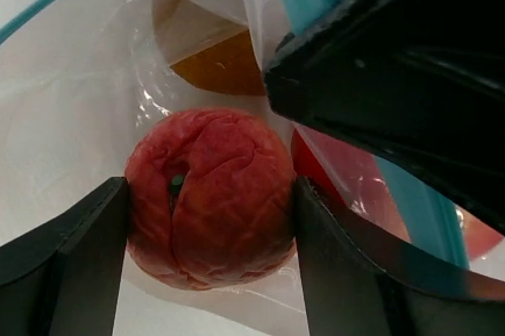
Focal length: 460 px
Edge to edge, the reddish-orange toy fruit near (220,231) spans 0.049 metres.
The photo places the reddish-orange toy fruit near (220,231) at a depth of 0.128 metres.
